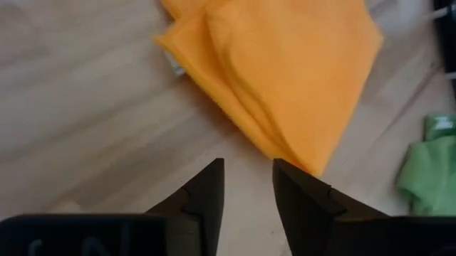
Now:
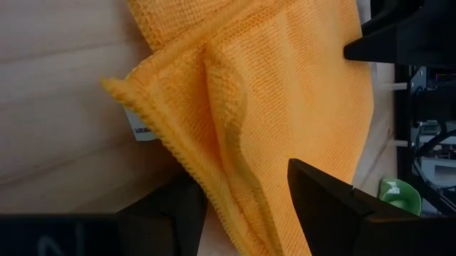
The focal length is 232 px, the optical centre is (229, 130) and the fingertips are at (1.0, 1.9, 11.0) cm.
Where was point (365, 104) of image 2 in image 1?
[367, 36]
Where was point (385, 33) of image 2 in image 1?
out of view
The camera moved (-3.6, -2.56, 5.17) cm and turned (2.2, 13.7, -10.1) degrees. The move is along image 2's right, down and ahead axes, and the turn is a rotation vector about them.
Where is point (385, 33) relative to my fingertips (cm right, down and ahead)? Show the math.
Same point in image 1: out of view, so can't triangulate
Depth by eye ≈ 17.2 cm
Right of the camera ≈ 11.7 cm
Down from the camera ≈ -7.3 cm
From the fingertips = (right, down, depth) - fingertips = (11.7, -7.3, 17.2) - (1.0, 1.9, 11.0) = (10.7, -9.2, 6.2) cm
If I closed now, would that point be between the fingertips? no
